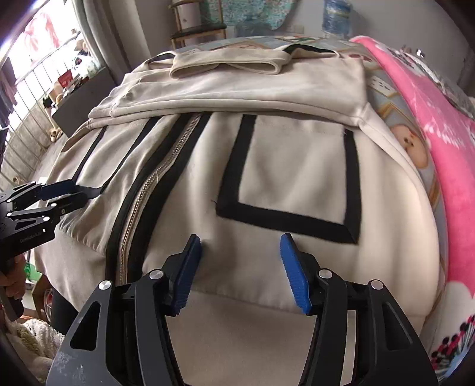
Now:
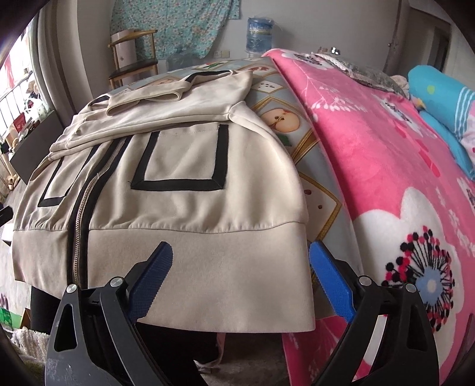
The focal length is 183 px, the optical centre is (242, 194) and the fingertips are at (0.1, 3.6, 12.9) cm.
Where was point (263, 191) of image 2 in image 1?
[402, 257]
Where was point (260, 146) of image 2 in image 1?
[398, 183]
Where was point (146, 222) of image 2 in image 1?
[250, 290]
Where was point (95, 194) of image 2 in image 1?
[154, 209]
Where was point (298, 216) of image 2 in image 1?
[432, 305]
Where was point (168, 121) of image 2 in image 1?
[272, 105]
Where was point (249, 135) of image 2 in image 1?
[384, 160]
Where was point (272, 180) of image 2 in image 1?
[412, 243]
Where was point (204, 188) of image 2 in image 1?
[332, 236]
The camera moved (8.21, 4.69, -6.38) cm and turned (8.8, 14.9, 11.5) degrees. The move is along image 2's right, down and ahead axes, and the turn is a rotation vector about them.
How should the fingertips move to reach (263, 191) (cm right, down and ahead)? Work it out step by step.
Match in image 1: (402, 257)
Lens distortion: too large to triangulate
Estimated depth ~ 17.4 cm
Right of the camera = (x - centre x) * depth / focal length = (263 - 242) * 17.4 / 183 = 2.0 cm
Down from the camera = (y - centre y) * depth / focal length = (191 - 194) * 17.4 / 183 = -0.3 cm
From the fingertips = (right, down, depth) - fingertips = (2.0, -0.3, 17.4) - (0.1, 3.6, 12.9) = (1.9, -3.9, 4.5) cm
Between the fingers? no
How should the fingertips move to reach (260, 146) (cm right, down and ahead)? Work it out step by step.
Match in image 1: (398, 183)
Lens distortion: too large to triangulate
Estimated depth ~ 21.6 cm
Right of the camera ~ 2.2 cm
Down from the camera ~ -5.9 cm
From the fingertips = (right, down, depth) - fingertips = (2.2, -5.9, 21.6) - (0.1, 3.6, 12.9) = (2.1, -9.5, 8.7) cm
Between the fingers? no
